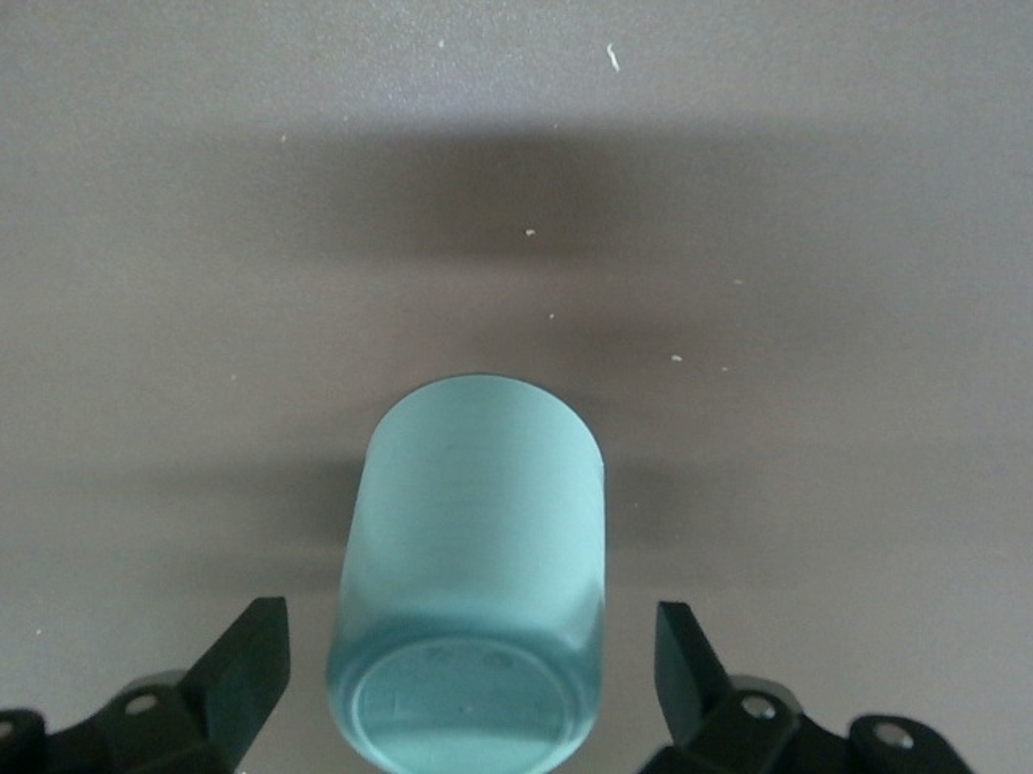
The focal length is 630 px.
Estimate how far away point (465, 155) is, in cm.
15.4
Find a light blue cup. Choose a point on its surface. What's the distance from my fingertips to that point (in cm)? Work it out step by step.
Where the fingertips would meet: at (479, 616), depth ≈ 16.4 cm
Light blue cup: at (464, 668), depth ≈ 11.6 cm
Forward = object depth - fingertip depth = 11.6 - 16.4 = -4.8 cm
Right of the fingertips ≈ 0.0 cm
Down from the fingertips ≈ -0.8 cm
Total distance = √(forward² + right² + down²) = √((-4.8)² + 0.0² + (-0.8)²) = 4.9 cm
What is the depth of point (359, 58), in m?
0.14
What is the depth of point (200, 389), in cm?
18.1
